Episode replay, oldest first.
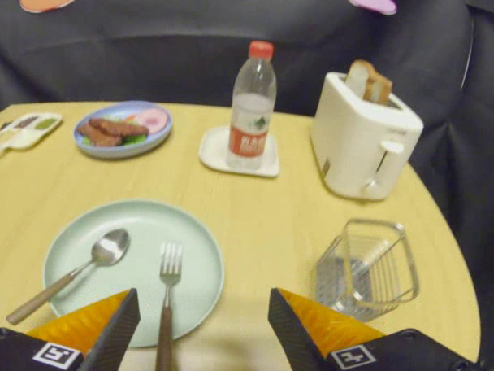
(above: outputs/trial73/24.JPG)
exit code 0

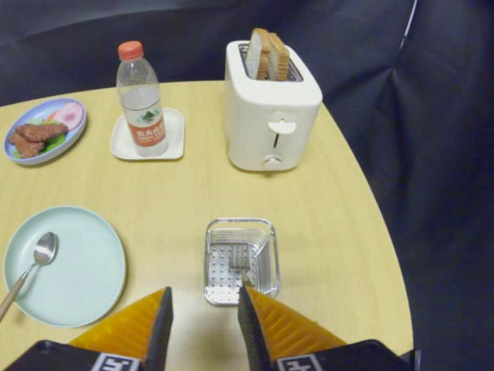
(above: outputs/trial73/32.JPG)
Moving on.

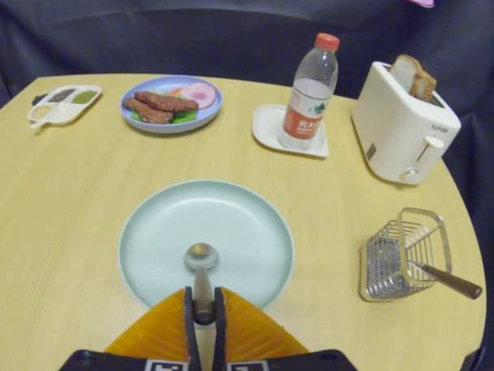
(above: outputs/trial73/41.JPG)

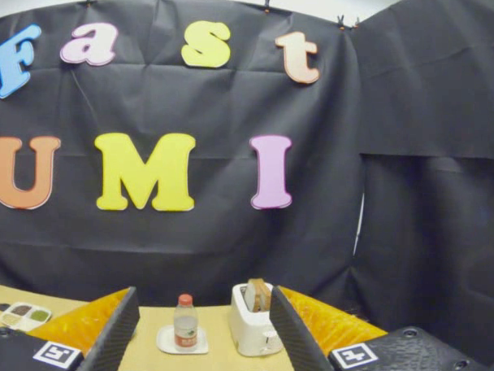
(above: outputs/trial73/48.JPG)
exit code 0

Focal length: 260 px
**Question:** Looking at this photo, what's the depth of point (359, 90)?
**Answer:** 104.0 cm

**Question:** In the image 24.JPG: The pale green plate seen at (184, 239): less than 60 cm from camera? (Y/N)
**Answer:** Y

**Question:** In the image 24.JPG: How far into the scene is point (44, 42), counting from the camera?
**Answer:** 50.6 cm

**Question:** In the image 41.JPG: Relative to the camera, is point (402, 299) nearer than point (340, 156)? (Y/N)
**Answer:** Y

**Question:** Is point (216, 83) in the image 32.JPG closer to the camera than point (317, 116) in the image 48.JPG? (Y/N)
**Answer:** Y

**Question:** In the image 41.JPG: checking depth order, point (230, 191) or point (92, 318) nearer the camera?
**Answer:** point (92, 318)

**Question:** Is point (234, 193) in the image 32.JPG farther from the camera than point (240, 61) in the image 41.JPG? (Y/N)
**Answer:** N

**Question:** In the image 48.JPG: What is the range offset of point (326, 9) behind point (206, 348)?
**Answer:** 46.1 cm

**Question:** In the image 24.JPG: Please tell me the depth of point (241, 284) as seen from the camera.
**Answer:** 27.0 cm

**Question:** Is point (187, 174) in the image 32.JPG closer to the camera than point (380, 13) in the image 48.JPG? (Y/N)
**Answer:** Y

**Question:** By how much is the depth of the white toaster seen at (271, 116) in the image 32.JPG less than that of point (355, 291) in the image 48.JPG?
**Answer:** 66.1 cm

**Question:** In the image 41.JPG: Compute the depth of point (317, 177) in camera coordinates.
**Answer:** 41.3 cm

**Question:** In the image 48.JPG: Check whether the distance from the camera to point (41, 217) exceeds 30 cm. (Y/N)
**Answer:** Y

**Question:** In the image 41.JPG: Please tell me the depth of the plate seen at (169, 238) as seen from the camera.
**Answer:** 30.0 cm

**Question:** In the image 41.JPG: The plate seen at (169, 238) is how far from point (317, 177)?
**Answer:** 25.1 cm

